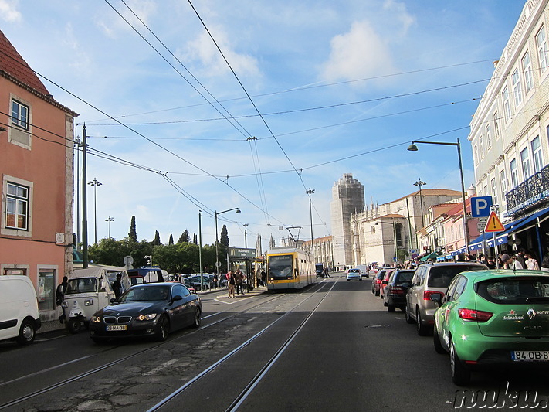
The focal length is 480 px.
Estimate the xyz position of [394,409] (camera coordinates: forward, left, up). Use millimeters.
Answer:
(5352, -1350, -2289)

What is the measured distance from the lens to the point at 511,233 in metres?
19.6

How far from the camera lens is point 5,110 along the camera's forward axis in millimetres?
18148

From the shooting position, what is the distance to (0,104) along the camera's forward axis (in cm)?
1787

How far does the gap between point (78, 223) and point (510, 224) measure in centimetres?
3847

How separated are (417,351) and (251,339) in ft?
12.9

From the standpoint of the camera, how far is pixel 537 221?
17.8 meters

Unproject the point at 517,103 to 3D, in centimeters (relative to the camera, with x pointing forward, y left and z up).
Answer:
(2134, -1099, 460)

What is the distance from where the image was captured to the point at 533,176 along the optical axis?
18344 mm

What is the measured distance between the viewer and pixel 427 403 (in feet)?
18.3

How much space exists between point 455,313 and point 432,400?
139 centimetres

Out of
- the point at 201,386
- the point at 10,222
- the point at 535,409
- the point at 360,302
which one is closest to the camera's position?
the point at 535,409

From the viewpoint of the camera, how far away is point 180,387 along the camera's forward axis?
6685mm

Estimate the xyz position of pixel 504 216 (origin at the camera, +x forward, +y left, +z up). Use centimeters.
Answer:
(2412, -1175, -55)

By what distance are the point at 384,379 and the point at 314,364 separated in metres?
1.49

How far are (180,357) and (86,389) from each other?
2.54m

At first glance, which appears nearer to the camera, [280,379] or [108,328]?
[280,379]

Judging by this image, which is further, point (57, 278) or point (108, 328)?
point (57, 278)

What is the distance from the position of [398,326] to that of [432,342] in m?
2.89

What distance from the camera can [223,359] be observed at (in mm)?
8787

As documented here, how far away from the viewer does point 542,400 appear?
557 centimetres

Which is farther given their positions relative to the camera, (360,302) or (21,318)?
(360,302)

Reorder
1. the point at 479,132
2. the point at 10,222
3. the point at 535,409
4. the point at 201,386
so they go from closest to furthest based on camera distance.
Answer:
the point at 535,409 → the point at 201,386 → the point at 10,222 → the point at 479,132
